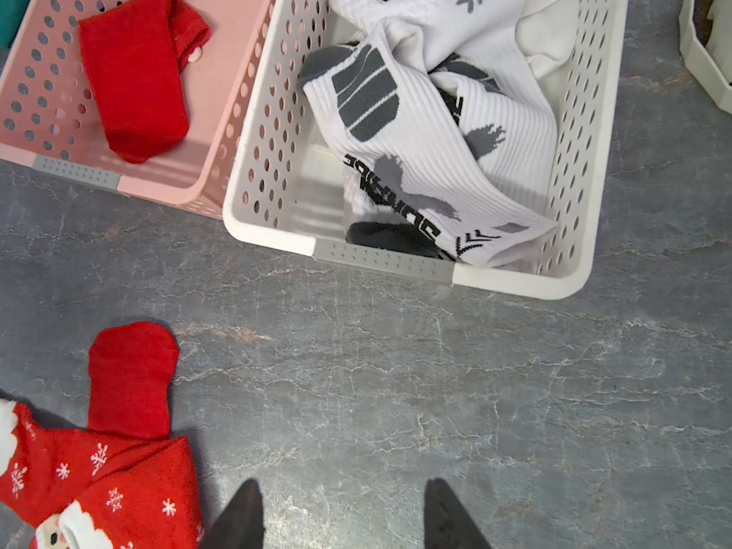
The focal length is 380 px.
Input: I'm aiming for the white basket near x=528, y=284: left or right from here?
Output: The answer is right.
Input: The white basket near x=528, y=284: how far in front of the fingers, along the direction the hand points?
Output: Around 11.4 cm to go.
